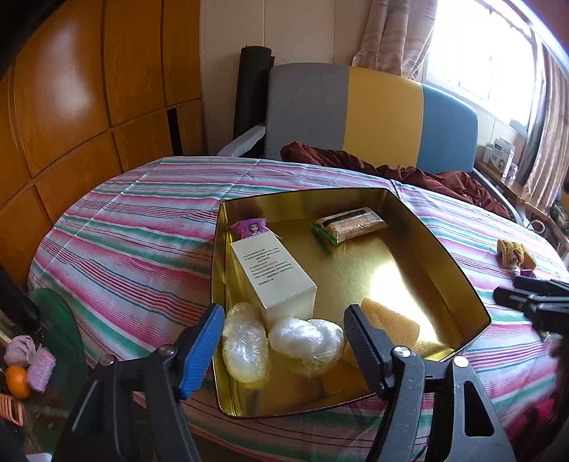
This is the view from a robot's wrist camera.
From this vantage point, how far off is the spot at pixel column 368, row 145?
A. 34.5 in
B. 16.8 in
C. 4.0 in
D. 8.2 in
A
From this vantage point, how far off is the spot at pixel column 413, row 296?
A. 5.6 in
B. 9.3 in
B
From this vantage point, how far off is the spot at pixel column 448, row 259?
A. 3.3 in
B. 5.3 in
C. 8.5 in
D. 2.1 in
C
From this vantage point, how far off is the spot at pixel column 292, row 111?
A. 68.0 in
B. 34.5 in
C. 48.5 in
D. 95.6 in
B
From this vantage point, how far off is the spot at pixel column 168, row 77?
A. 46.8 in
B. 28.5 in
B
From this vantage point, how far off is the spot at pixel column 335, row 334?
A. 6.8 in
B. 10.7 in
A
